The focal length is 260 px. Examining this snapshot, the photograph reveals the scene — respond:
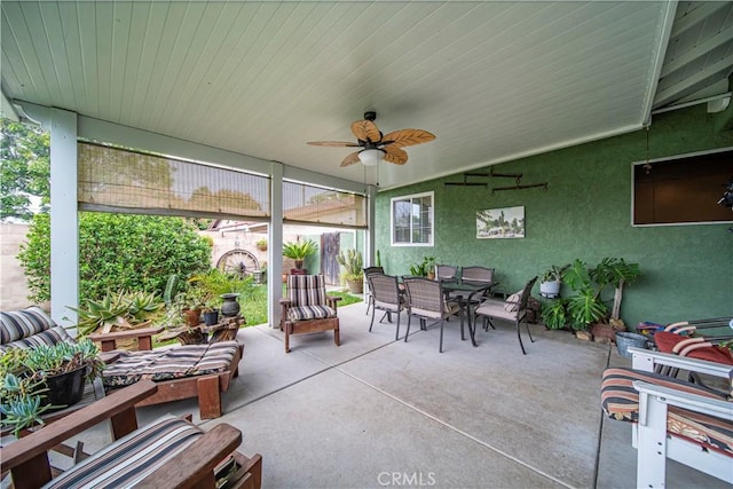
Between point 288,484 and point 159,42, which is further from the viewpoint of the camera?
point 159,42

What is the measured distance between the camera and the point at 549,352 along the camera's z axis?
321 centimetres

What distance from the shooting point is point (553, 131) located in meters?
3.44

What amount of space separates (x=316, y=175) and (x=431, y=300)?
3235 mm

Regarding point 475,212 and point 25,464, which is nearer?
point 25,464

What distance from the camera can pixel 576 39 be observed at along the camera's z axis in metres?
1.88

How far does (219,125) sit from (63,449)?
10.2 ft

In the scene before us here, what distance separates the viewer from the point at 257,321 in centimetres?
456

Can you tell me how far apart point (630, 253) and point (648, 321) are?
0.92 metres

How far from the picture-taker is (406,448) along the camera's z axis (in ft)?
5.54

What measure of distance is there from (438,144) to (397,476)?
3.77 metres

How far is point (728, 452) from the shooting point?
1129mm

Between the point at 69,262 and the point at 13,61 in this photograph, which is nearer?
the point at 13,61

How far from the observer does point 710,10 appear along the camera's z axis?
6.08ft

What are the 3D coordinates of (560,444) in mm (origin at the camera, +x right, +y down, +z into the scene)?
(1301, 1344, 1717)

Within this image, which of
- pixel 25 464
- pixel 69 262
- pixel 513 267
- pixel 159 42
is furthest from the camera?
pixel 513 267

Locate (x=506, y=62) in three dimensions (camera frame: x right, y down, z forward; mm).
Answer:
(1148, -1490, 2096)

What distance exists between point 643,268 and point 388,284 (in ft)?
11.2

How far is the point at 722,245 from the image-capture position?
298cm

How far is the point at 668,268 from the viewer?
3.29 metres

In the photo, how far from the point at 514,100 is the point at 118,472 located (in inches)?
153

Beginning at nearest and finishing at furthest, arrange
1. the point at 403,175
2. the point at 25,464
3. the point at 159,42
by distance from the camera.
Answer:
the point at 25,464
the point at 159,42
the point at 403,175

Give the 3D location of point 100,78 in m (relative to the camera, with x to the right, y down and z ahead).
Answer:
(-2.31, -1.44, 2.22)
